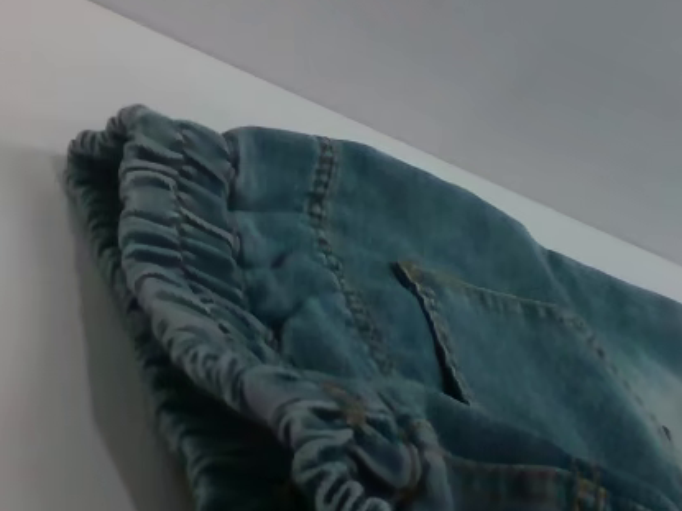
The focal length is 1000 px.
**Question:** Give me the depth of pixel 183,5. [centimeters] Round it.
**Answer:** Approx. 39cm

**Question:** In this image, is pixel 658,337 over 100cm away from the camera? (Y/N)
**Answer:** N

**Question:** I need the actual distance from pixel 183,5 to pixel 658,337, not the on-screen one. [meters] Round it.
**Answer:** Approx. 0.27m

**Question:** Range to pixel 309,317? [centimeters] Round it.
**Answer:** Approx. 25cm

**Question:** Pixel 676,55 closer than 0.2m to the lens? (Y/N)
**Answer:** N

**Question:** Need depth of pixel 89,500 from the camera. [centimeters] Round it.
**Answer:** Approx. 20cm

